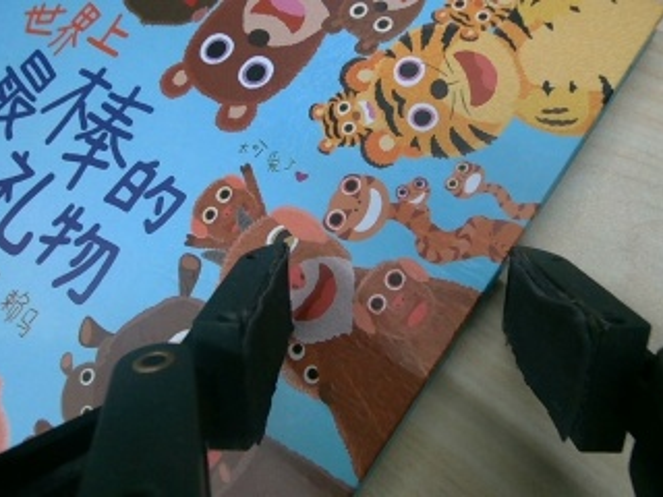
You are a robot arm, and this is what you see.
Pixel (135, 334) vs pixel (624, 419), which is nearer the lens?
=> Pixel (624, 419)
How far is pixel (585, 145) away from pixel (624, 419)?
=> 7.8 centimetres
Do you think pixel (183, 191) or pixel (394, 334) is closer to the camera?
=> Pixel (394, 334)
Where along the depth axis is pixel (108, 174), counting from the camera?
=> 13.8 centimetres
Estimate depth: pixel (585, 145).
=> 11.6 centimetres
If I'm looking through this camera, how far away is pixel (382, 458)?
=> 10.6 centimetres
